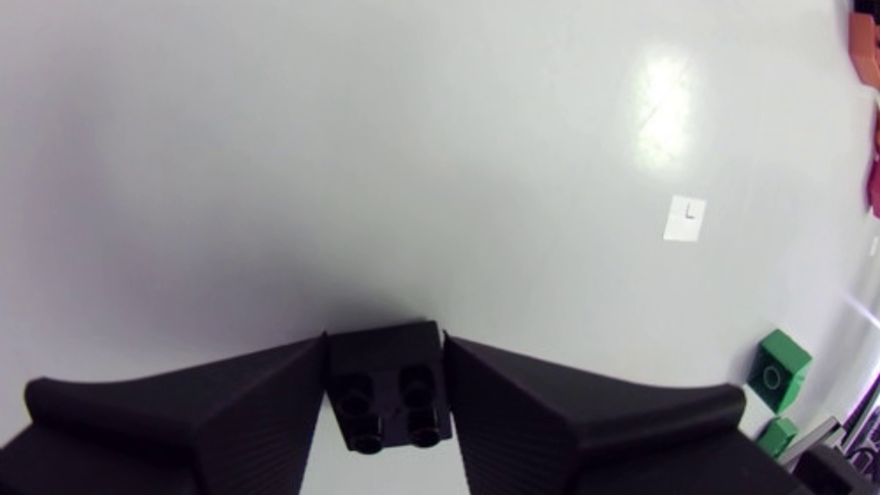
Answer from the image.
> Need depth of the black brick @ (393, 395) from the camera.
About 100 millimetres
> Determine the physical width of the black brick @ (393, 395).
About 31 millimetres
